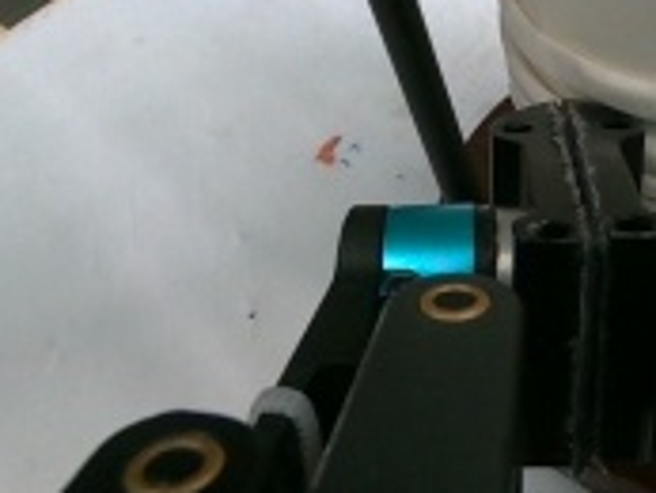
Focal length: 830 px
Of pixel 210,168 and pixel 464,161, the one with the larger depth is pixel 210,168.
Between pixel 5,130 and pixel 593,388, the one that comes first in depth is pixel 593,388.
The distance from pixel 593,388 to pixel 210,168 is 0.134 m.
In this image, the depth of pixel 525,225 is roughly 0.085 m.
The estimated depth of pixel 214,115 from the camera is 0.217 m.
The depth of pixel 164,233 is 0.194 m.
